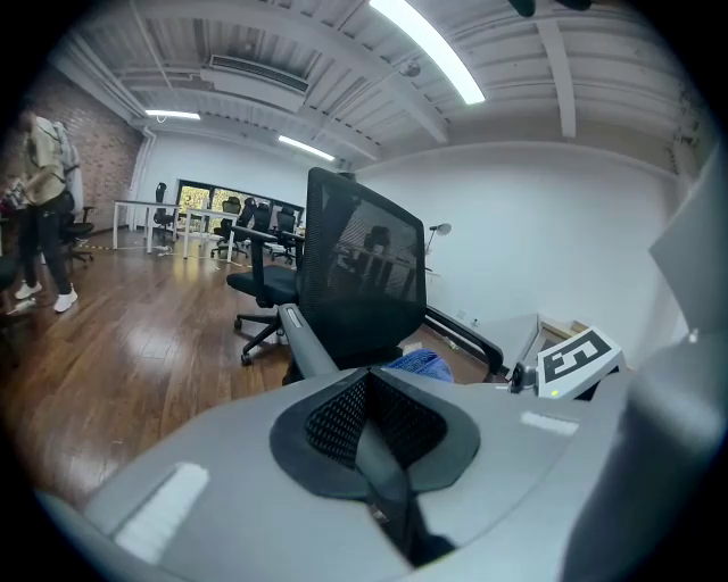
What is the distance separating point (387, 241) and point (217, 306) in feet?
5.075

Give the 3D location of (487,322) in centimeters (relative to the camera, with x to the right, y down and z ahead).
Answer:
(138.7, 41.8, 167.8)

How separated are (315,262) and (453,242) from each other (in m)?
2.208

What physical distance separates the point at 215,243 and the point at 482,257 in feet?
16.890

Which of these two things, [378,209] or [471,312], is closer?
[378,209]

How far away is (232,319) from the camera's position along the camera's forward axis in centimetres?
114.3

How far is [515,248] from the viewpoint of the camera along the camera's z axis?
1.486 meters

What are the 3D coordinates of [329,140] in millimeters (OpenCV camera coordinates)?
(-809, -3365, 3252)

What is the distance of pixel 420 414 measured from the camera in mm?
62

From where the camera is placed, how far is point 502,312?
156.7 centimetres

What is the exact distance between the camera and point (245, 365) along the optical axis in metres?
0.813

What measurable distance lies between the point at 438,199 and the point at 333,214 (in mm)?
2452

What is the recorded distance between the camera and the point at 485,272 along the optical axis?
174.8cm

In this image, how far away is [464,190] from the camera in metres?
1.940

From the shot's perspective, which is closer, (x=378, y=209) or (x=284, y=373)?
(x=378, y=209)

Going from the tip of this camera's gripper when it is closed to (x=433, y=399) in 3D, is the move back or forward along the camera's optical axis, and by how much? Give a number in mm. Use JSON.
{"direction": "back", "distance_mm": 46}

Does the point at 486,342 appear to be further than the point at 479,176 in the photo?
No

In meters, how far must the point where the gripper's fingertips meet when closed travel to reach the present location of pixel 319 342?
0.166

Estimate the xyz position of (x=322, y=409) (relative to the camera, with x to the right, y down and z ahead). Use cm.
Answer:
(-1.8, 5.3, 6.3)

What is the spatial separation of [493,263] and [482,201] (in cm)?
78.9

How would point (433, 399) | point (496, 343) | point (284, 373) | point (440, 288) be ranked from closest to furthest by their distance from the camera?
1. point (433, 399)
2. point (284, 373)
3. point (496, 343)
4. point (440, 288)

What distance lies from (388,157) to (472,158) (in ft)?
5.929

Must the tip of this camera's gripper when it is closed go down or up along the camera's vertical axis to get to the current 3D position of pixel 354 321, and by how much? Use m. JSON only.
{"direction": "down", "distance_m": 0.043}

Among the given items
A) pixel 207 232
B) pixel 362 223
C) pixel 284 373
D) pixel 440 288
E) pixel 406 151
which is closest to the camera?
pixel 362 223

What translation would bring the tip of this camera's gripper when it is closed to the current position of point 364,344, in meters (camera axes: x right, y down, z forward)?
(-0.007, 0.137, 0.421)

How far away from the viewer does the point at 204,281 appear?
152.3 centimetres

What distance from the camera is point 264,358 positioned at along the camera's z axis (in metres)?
0.924
